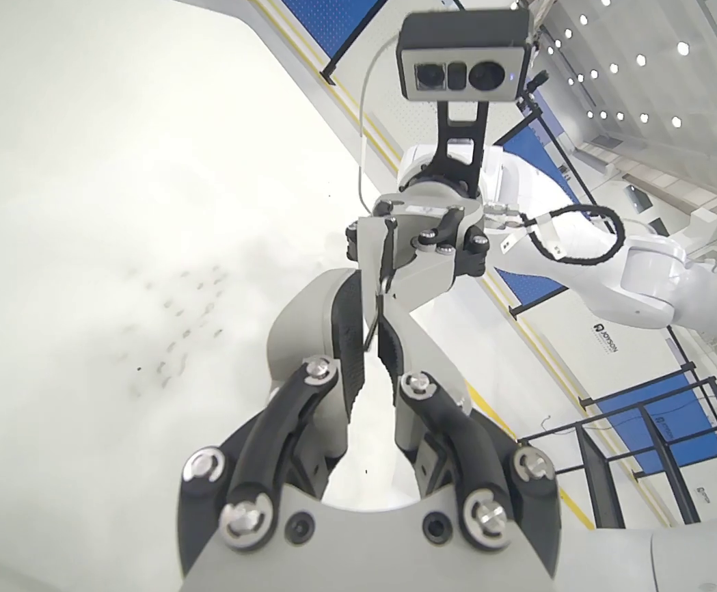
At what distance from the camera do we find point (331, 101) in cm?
273.4

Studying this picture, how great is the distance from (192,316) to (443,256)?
0.185 meters

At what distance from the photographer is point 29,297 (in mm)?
177

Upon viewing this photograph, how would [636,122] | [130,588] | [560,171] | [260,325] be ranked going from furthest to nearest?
[636,122] → [560,171] → [260,325] → [130,588]

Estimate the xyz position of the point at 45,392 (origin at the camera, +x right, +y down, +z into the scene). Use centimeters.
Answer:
(-16.1, 4.9, 16.4)

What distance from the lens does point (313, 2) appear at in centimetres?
254.6

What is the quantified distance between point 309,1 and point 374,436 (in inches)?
132.14

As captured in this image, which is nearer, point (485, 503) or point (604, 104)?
point (485, 503)

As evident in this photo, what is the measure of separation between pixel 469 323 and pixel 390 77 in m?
2.104

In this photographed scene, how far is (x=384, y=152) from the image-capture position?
2933 millimetres

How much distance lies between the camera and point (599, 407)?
3.725 meters

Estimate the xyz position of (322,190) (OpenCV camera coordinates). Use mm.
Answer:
(-52, -153, 478)

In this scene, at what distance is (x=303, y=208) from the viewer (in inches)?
16.55

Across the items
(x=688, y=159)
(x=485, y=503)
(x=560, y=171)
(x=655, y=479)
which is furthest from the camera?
(x=688, y=159)

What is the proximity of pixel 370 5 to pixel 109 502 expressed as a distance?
3.279 metres

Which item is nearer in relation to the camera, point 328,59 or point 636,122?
point 328,59

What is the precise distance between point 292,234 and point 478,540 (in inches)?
13.93

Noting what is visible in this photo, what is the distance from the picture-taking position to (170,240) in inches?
10.17

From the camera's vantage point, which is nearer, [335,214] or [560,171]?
[335,214]

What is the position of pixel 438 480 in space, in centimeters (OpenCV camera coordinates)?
(1.9, 4.5, 7.7)

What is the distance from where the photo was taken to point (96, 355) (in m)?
0.189

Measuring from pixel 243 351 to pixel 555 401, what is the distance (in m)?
4.055

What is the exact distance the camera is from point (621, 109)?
4877mm
